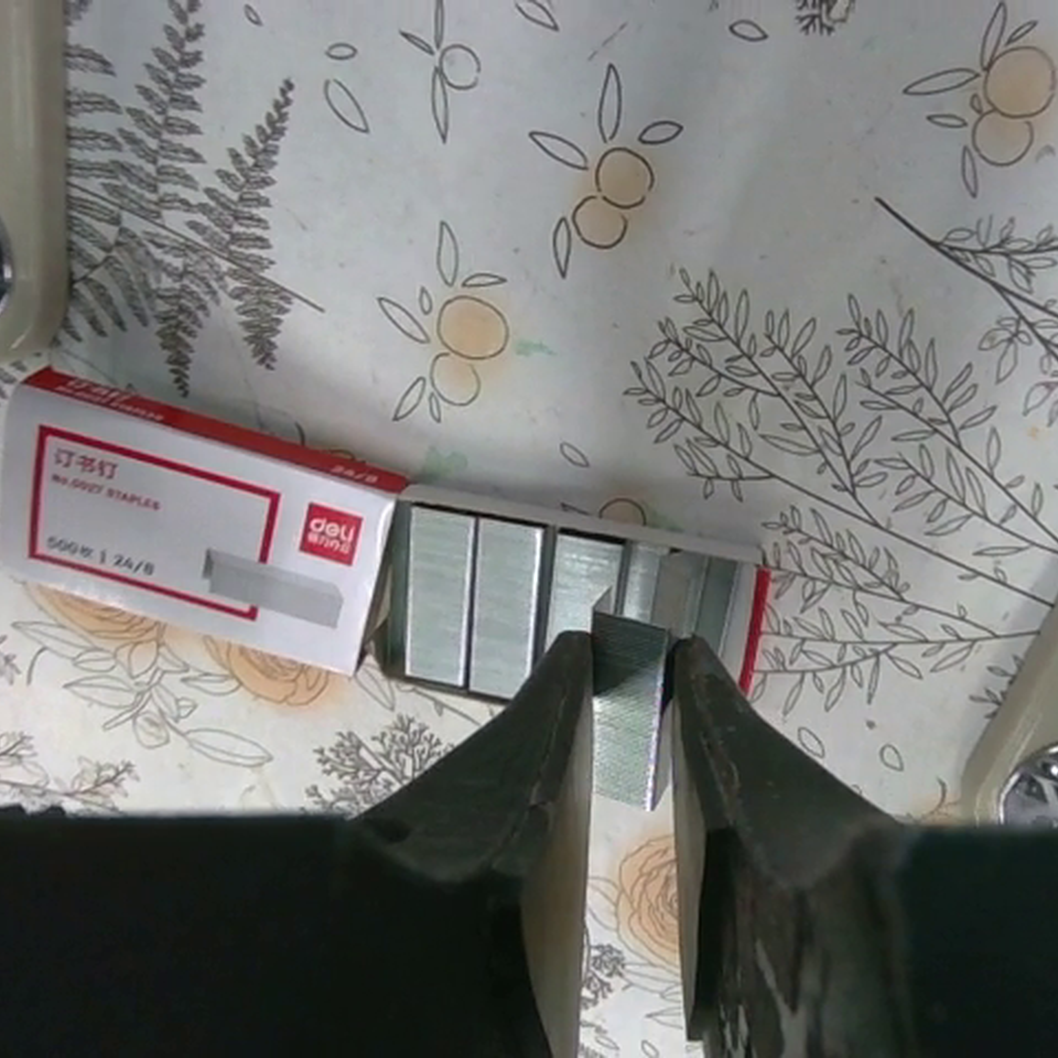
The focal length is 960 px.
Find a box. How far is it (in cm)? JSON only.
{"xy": [186, 519], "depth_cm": 17.1}
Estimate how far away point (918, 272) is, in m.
0.15
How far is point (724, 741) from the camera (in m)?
0.10
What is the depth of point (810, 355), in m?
0.16
